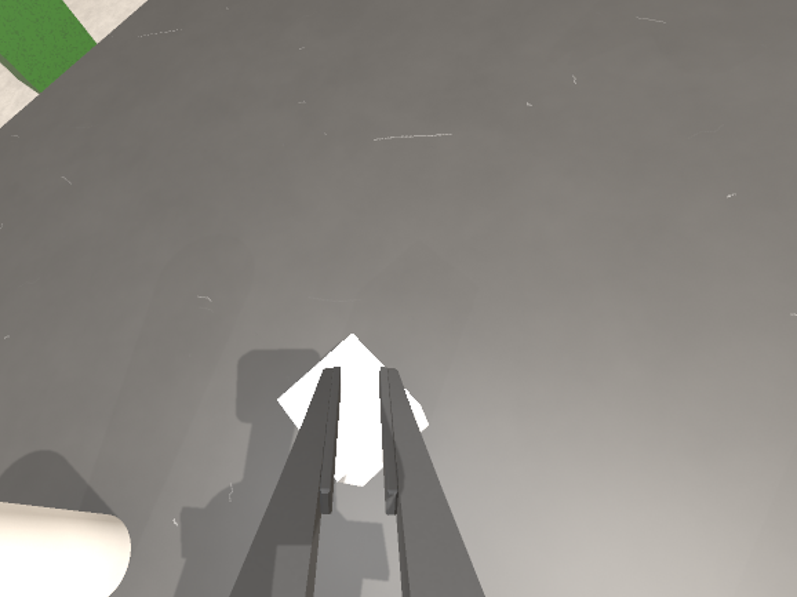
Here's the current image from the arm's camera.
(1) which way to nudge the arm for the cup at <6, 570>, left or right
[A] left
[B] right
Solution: A
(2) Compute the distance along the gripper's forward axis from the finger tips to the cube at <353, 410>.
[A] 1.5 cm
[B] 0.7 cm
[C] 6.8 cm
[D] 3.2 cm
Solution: C
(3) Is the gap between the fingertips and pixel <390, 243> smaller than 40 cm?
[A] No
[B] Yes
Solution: B
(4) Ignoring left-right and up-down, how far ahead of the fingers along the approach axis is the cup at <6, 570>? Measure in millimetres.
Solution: 16 mm
